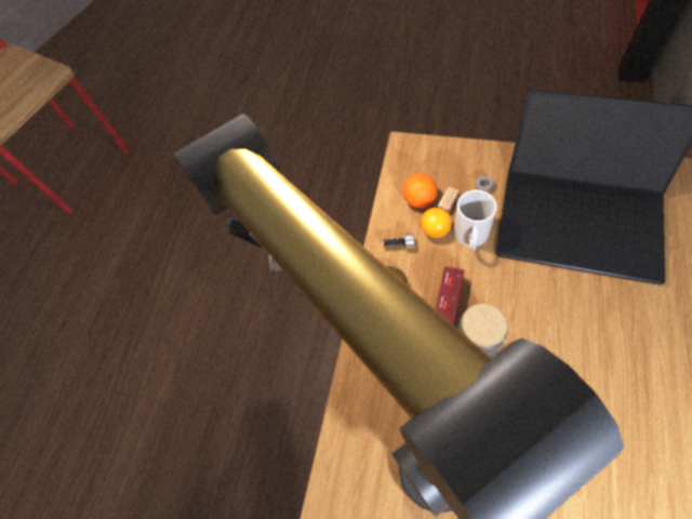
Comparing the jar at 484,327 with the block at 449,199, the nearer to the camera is the jar.
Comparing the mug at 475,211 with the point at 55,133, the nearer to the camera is the mug at 475,211.
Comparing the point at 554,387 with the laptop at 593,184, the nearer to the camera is the point at 554,387.
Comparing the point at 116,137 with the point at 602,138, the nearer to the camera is the point at 602,138.
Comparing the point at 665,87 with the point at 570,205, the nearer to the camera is the point at 570,205.
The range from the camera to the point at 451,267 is 106.7 cm.
